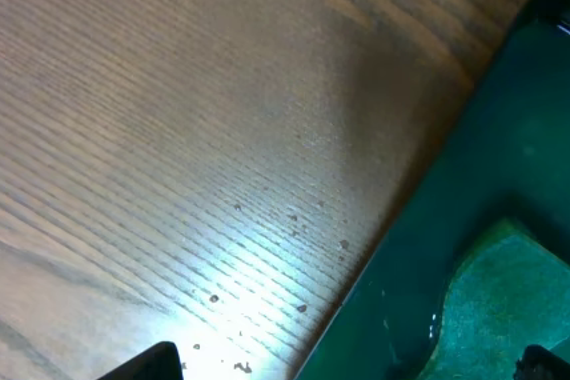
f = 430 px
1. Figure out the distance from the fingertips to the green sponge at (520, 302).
135 millimeters
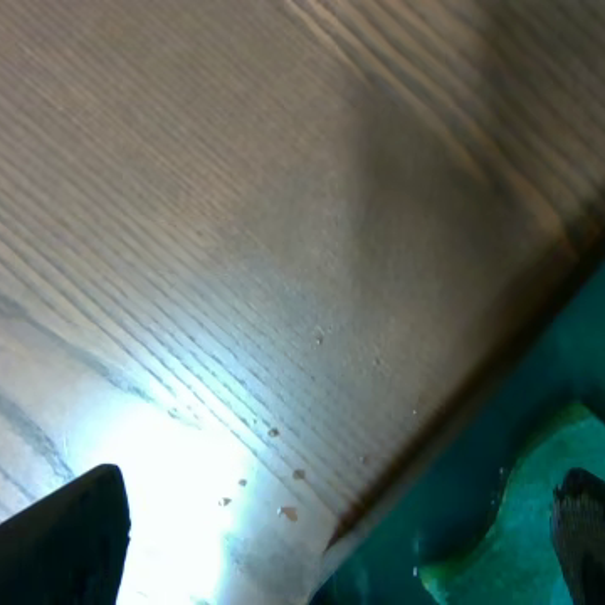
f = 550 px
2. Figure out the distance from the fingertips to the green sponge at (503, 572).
224 millimeters
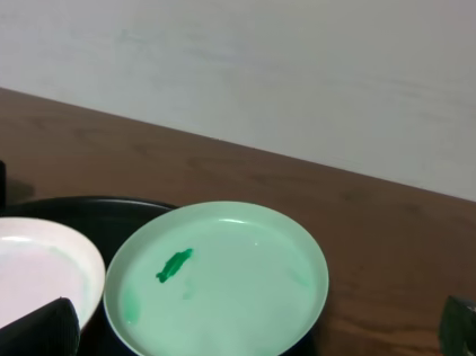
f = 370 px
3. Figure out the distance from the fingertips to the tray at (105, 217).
335 millimeters
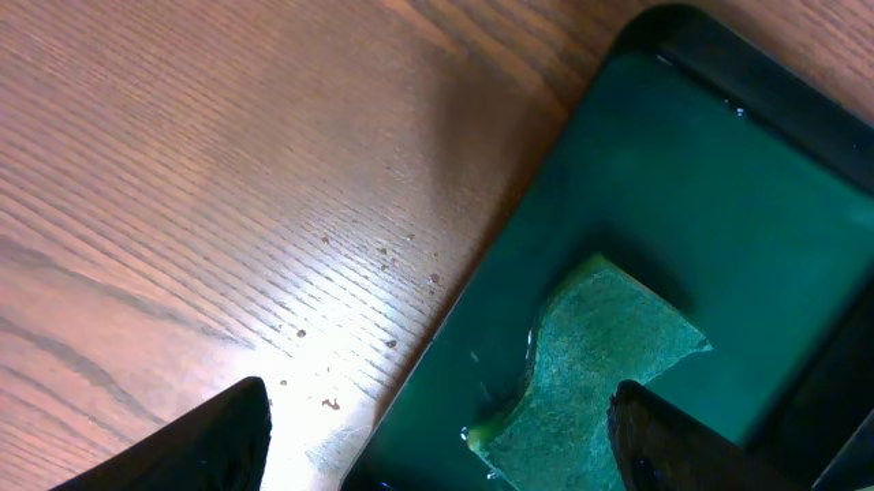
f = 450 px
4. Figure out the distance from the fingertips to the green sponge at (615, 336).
137 millimeters
